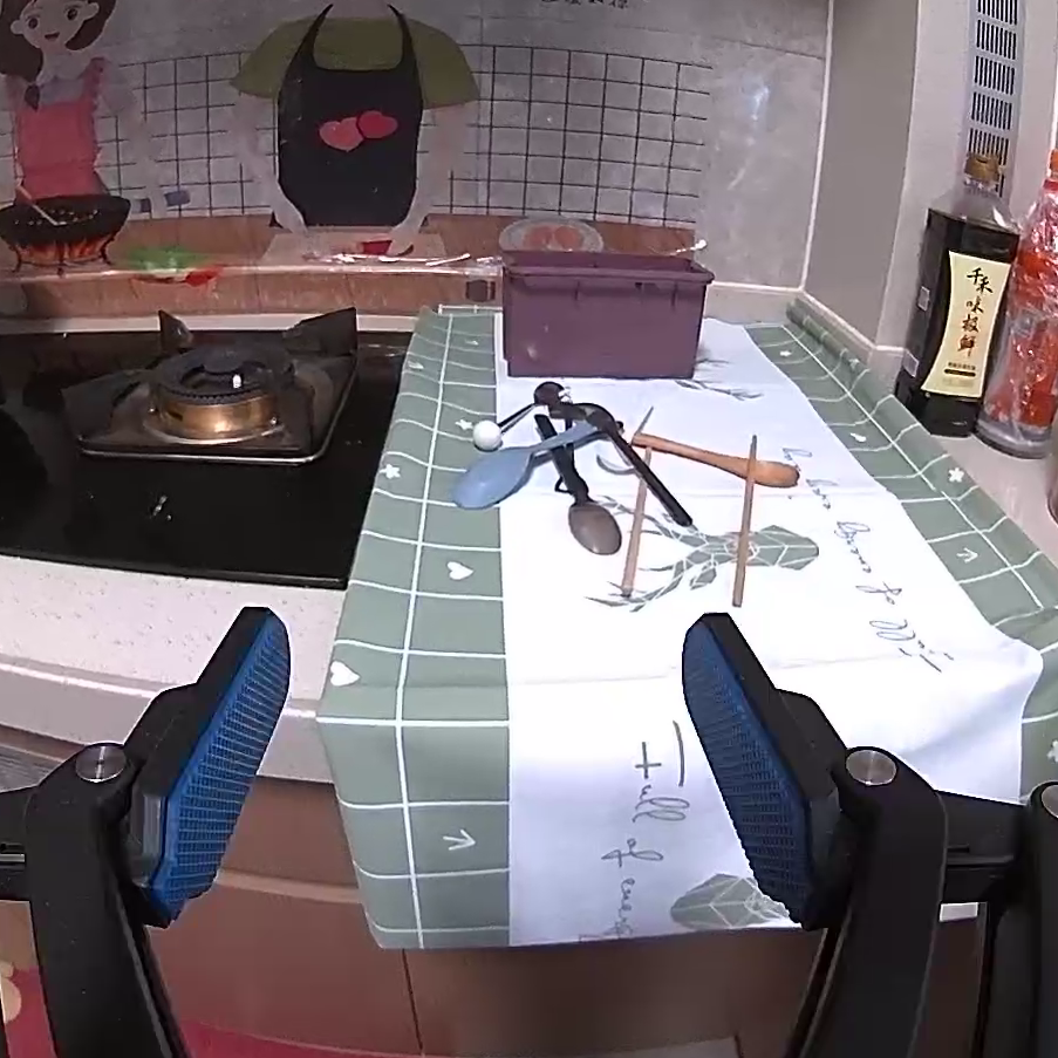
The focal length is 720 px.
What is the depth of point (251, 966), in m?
0.49
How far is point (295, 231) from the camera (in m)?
0.80
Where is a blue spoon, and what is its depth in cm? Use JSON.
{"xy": [495, 472], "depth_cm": 48.1}
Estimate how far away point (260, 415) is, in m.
0.55
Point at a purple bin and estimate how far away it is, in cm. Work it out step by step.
Position in the image: (580, 314)
Edges: (502, 313), (700, 317)
Size in pixels = sqrt((700 - 502)^2 + (317 - 313)^2) = 198 px
Actual size ≈ 18.7 cm
Depth = focal length * actual size / size in pixels = 720 * 18.7 / 198 = 68.0 cm
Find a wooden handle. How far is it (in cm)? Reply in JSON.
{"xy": [769, 472], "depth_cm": 51.4}
